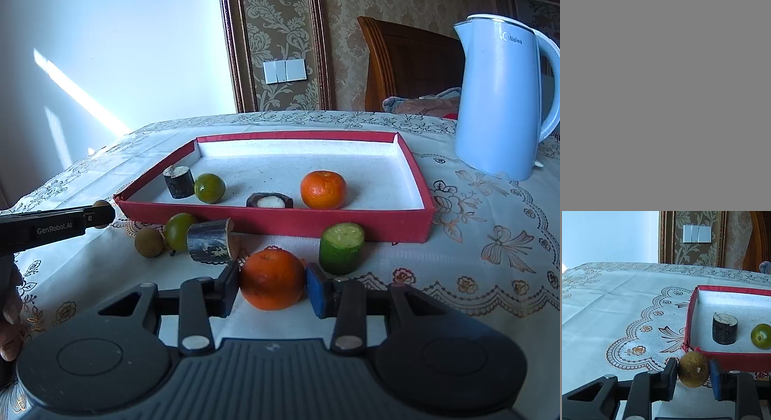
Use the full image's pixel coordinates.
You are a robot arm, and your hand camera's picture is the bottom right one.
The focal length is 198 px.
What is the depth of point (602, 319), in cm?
29.8
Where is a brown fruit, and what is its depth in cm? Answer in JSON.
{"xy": [694, 369], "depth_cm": 13.8}
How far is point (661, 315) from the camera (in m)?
0.323
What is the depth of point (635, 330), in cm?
27.7
